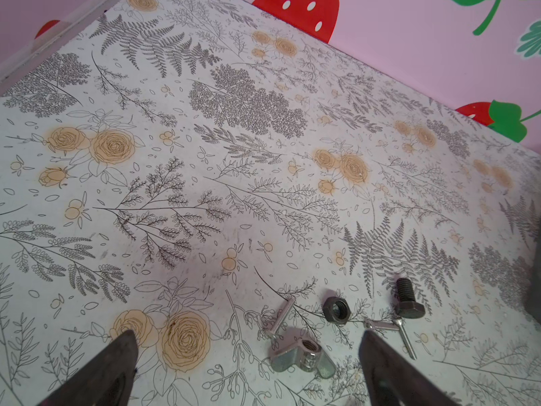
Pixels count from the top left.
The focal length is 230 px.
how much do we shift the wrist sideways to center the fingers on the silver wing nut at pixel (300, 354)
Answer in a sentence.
Measured sideways from the fingers, the position of the silver wing nut at pixel (300, 354) is 3.8 centimetres right.
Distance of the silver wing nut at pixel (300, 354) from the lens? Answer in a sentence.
The distance between the lens and the silver wing nut at pixel (300, 354) is 17.8 centimetres.
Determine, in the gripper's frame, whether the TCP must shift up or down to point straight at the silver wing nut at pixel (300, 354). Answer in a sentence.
In the gripper's own frame, the vertical direction toward the silver wing nut at pixel (300, 354) is down.
